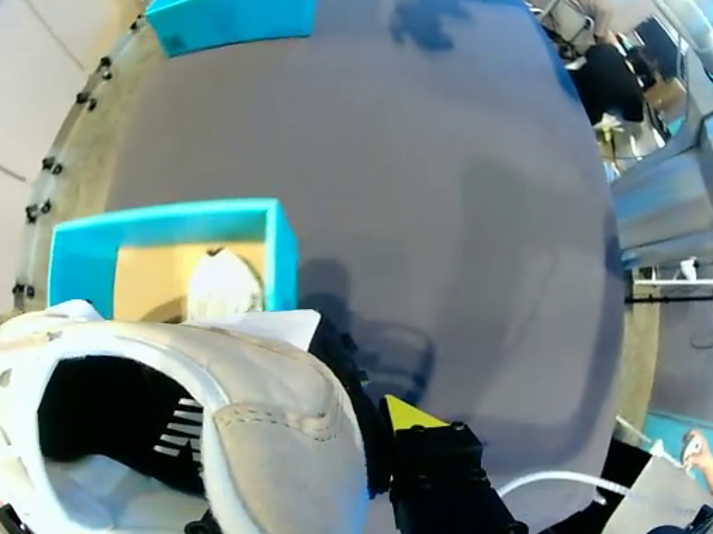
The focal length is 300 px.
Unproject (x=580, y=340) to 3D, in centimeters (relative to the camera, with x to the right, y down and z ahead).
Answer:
(39.8, 12.5, 40.8)

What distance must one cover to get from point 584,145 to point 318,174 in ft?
1.879

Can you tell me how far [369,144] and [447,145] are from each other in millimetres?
125

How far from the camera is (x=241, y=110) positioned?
0.402 m

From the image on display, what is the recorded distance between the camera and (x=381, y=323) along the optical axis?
1.243 feet

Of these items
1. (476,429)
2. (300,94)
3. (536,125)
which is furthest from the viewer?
(536,125)

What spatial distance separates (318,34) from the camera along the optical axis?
43.9 centimetres

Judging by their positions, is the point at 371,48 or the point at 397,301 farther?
the point at 371,48

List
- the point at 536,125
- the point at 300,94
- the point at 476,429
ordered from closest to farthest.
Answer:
the point at 476,429 < the point at 300,94 < the point at 536,125

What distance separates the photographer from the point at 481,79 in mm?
459

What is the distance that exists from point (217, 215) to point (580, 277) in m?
0.558

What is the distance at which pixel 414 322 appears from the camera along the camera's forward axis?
38.3 centimetres

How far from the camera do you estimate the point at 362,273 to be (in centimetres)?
38.5

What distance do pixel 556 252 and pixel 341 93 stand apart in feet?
1.445

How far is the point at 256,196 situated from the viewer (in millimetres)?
385

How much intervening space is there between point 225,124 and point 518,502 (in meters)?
0.828

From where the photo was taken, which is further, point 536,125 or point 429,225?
point 536,125

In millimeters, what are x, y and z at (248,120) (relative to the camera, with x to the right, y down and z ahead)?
(-167, -230, 400)

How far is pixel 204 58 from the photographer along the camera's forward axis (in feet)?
1.352

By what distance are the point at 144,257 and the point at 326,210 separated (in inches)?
10.86

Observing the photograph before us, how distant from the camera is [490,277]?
403 millimetres

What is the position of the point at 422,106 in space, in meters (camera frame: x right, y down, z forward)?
(0.108, -0.267, 0.432)

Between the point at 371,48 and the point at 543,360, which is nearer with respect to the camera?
the point at 543,360
